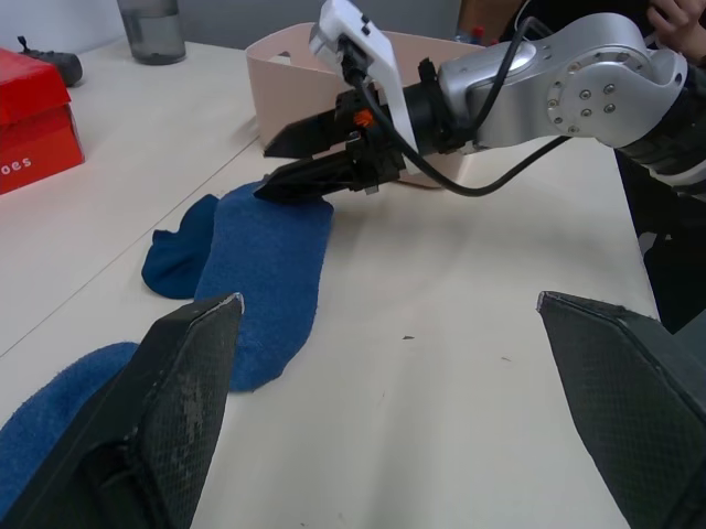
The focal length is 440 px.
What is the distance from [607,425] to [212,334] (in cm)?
7.3

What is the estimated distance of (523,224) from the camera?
38.1cm

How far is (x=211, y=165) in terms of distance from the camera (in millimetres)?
447

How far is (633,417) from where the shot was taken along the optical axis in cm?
6.8

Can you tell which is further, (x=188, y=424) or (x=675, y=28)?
(x=675, y=28)

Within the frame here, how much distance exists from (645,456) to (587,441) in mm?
17

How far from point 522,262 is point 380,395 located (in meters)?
0.169

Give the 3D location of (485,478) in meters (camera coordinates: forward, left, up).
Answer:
(0.212, -0.066, -0.107)

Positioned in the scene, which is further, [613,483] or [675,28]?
[675,28]

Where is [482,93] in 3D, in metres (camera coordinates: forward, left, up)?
(0.256, -0.077, 0.101)

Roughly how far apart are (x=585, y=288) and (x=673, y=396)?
292mm

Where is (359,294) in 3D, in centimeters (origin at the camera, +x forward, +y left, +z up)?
(30.5, -0.4, -2.2)

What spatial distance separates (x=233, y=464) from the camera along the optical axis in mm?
215

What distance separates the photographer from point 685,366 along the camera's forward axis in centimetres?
6.3

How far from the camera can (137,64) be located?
0.697 m

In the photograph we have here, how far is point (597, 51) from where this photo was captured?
22.9 cm

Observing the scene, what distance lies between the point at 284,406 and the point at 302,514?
0.187ft

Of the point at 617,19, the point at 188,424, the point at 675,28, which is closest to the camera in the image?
the point at 188,424

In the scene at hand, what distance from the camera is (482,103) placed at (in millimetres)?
258

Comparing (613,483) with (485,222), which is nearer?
(613,483)

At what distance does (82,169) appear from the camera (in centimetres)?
44.0

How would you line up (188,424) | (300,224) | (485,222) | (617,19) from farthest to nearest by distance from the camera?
(485,222), (300,224), (617,19), (188,424)
